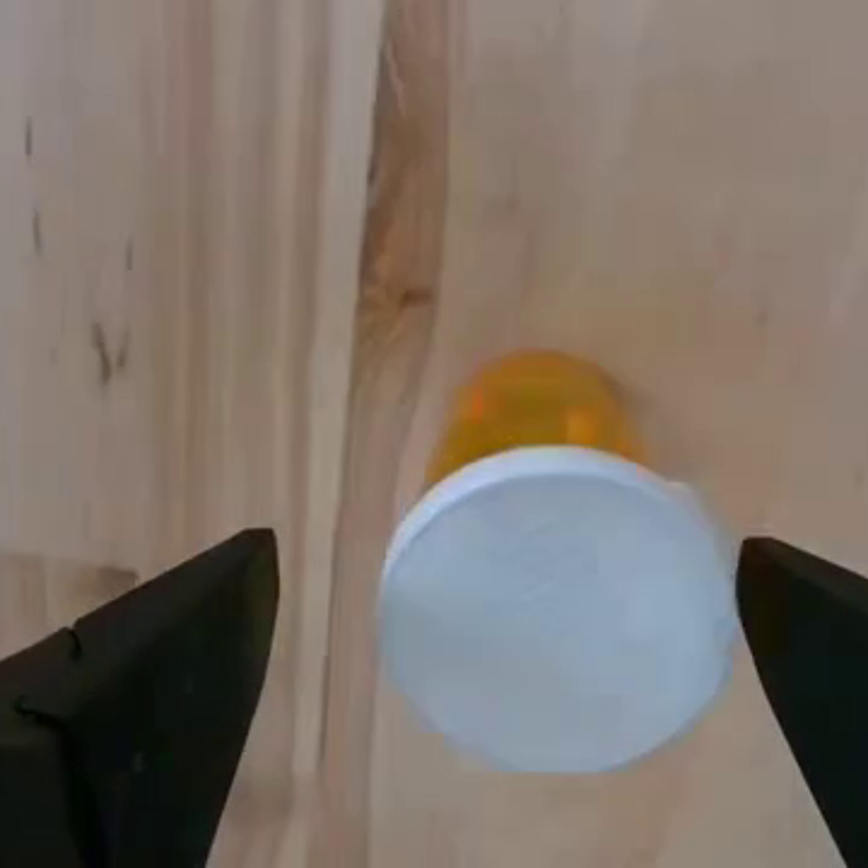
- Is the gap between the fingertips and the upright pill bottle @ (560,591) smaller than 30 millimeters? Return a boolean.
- true
